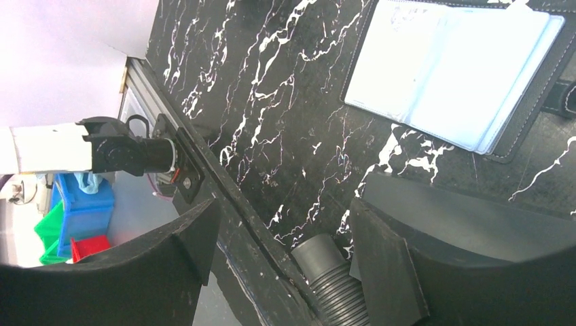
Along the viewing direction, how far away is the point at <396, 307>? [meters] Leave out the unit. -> 0.087
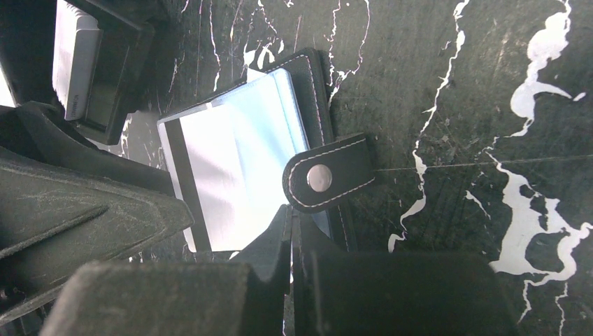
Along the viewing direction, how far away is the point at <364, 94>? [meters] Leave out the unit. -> 0.125
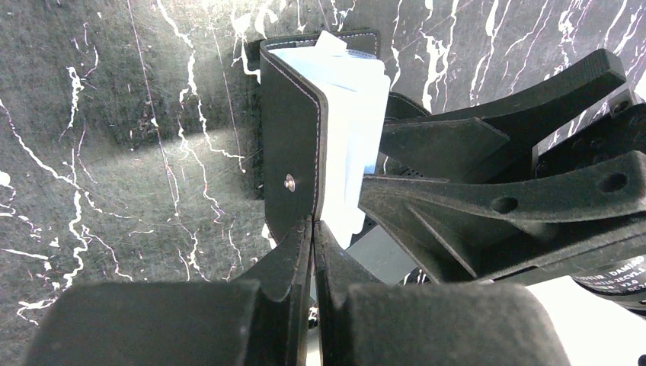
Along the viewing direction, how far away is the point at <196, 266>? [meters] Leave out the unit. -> 0.226
